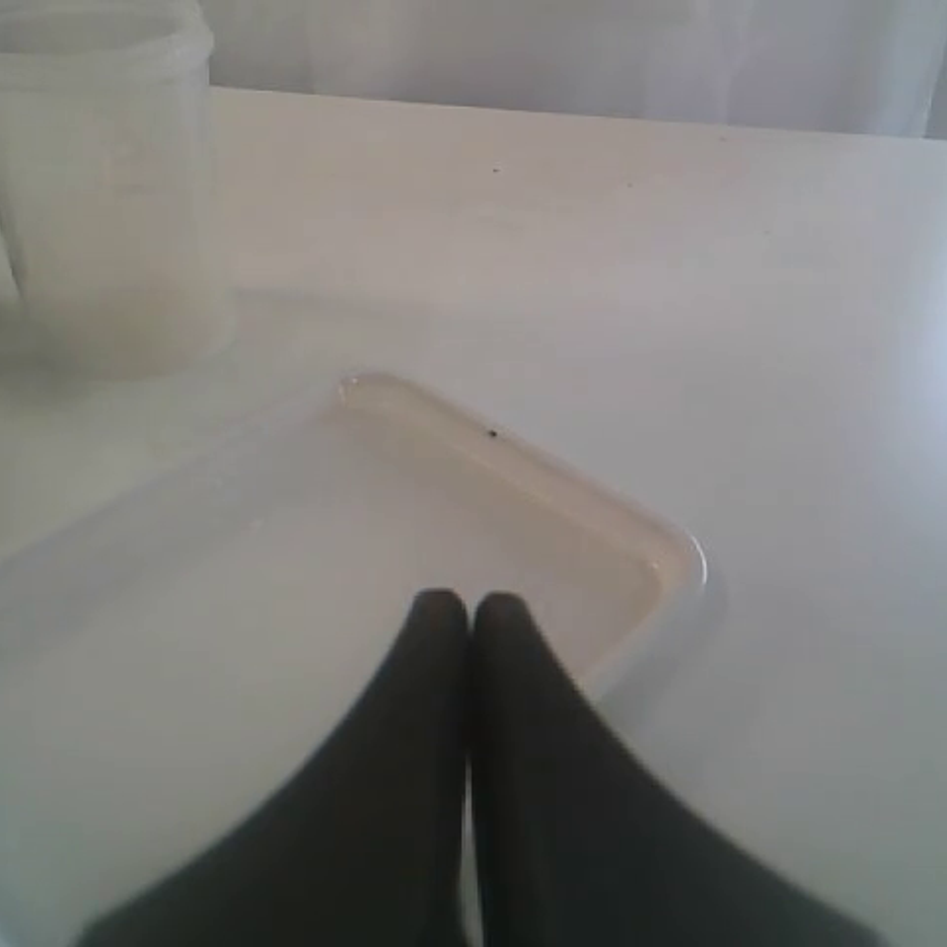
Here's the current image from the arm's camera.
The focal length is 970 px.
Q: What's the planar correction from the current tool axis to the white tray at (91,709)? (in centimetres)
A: You'd move 10.2 cm left and 9.2 cm down.
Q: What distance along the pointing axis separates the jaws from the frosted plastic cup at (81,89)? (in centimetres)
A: Looks like 22.2 cm.
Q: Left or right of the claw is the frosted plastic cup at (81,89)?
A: Hmm, left.
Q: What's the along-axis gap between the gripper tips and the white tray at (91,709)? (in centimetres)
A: 12.8 cm from the fingertips.
